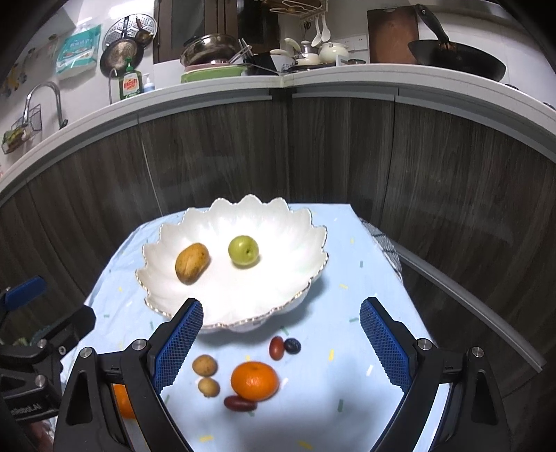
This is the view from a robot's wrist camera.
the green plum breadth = 0.047 m
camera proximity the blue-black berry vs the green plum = the blue-black berry
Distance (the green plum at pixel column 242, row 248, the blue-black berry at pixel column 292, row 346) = 0.162 m
